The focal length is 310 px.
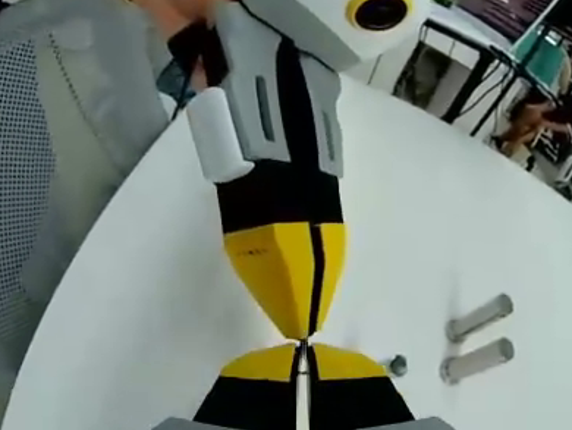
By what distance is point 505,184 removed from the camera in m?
0.448

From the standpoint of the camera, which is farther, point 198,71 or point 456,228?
point 456,228

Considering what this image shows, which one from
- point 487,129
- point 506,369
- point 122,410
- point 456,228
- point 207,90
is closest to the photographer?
point 207,90

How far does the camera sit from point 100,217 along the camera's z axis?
0.703ft

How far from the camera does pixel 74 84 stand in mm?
201

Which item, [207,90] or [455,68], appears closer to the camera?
[207,90]

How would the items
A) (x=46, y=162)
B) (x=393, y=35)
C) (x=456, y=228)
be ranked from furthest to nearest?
(x=456, y=228), (x=46, y=162), (x=393, y=35)

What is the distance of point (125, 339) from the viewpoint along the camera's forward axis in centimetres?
17.0

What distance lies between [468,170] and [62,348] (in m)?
0.535

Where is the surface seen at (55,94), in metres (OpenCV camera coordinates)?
(-0.190, -0.097, 0.188)

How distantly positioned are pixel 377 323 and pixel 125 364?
186 mm

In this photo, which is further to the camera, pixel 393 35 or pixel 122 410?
pixel 122 410

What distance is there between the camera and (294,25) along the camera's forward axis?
110mm

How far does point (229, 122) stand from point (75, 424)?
0.639 ft

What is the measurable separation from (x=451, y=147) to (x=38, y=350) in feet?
1.864

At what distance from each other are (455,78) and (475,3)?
1.541 m

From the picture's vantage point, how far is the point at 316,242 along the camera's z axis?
121 mm

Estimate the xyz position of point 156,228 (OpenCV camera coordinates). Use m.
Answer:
(-0.100, 0.011, 0.226)

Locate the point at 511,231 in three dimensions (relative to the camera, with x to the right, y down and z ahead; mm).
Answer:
(327, 26, 366)

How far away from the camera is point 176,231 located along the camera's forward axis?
23.0 centimetres

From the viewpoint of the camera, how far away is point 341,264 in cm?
13.0

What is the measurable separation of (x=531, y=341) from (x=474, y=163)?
30.6 cm

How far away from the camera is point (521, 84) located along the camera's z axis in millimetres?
1457
